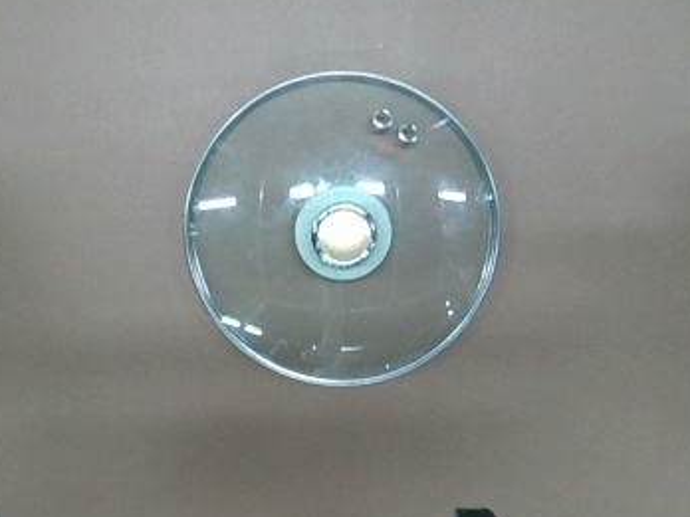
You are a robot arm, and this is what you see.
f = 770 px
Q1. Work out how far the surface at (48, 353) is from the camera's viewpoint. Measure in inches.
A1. 23.1 in

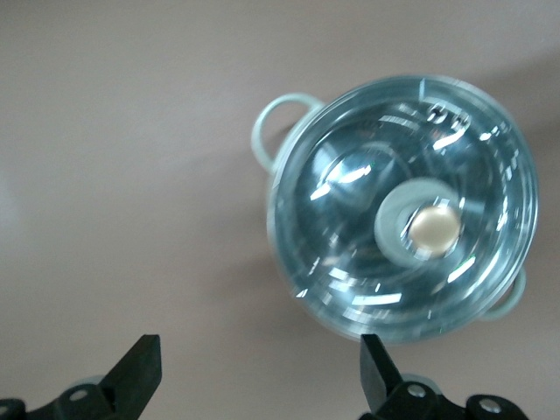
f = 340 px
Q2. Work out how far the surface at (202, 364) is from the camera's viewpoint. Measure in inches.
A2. 18.2 in

